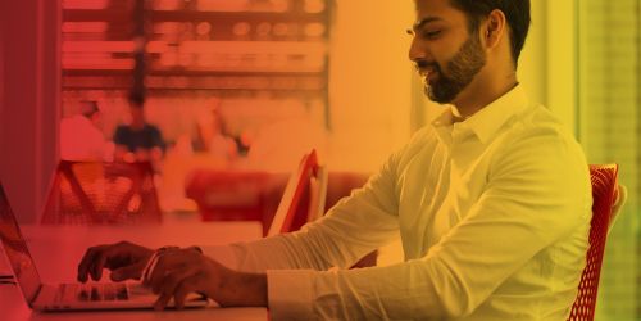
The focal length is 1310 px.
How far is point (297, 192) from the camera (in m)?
2.306
